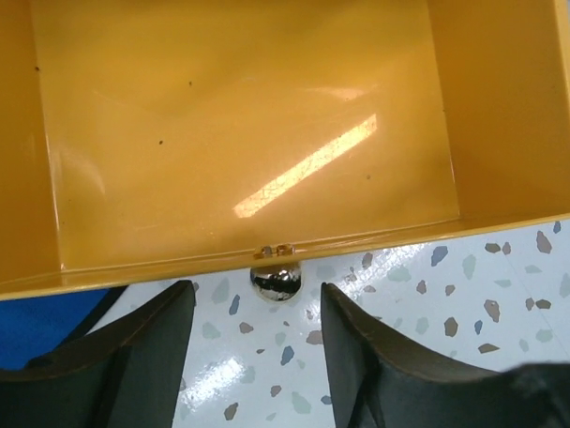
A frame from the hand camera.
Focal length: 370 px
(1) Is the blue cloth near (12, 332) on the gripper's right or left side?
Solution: Left.
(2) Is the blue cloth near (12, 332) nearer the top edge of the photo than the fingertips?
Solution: No.
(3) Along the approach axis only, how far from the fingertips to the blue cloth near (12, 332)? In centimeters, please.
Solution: 4.2cm.
